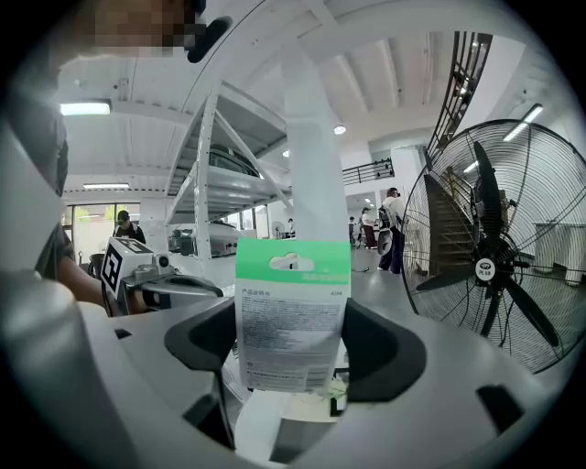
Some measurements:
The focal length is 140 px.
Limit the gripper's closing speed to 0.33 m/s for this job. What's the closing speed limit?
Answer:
0.33 m/s
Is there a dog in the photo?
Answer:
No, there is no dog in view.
Is the surface at (309, 138) nearer the camera than the small package near (290, 315) is? Write 1 for yes and 0 for no.
Answer:
0
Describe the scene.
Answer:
A fisheye view shows a gripper's two dark jaws in a large indoor workspace, with a printed packet between them. A big round fan stands on the right, and a tall metal rack is behind. Several people are in the background under a white ceiling with lights.
what is distance between the surface at (307, 122) and the small package near (290, 315)
Roughly is fine. Tell me briefly.
Answer:
Roughly 0.86 m in a straight line.
Out of the surface at (245, 340) and the surface at (200, 241), which is closer in? Answer in a sentence.
Answer:
That would be the surface at (245, 340).
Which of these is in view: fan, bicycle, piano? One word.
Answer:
Fan
